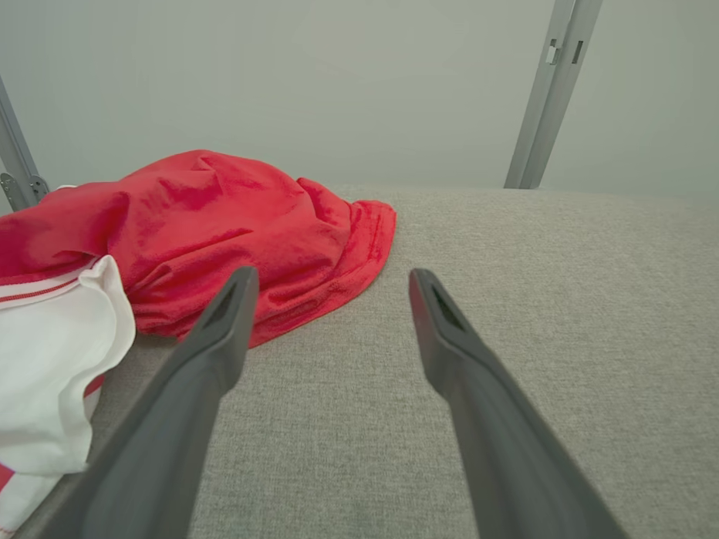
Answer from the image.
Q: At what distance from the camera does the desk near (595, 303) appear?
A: 27.5 centimeters
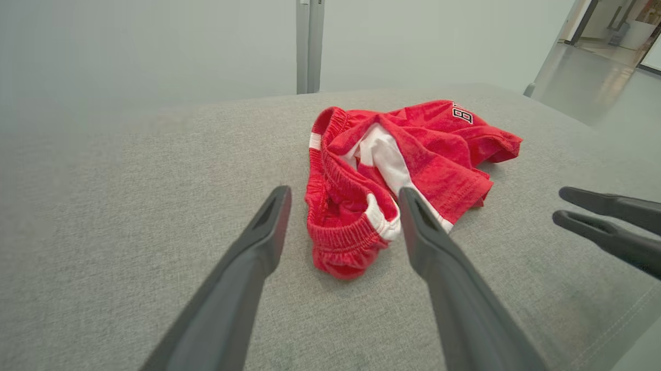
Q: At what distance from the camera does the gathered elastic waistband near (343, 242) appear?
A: 17.0 centimeters
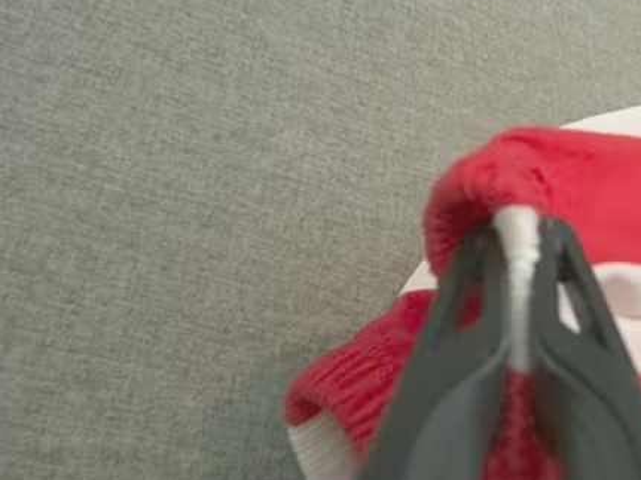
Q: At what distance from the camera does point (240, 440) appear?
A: 16.9 centimeters
